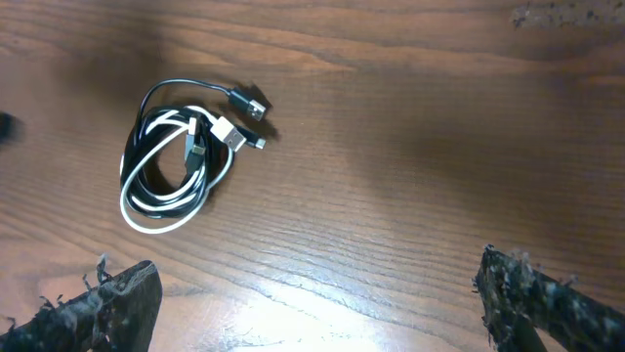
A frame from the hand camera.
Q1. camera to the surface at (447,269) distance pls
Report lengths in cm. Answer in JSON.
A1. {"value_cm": 19.6}

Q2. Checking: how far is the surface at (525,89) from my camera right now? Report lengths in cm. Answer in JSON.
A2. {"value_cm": 20.0}

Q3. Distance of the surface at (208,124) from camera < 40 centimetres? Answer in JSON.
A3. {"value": true}

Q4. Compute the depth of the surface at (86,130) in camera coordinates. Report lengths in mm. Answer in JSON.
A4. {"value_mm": 291}

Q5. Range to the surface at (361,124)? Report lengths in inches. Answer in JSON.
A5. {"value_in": 8.8}

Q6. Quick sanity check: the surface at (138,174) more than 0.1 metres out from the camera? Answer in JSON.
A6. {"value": true}

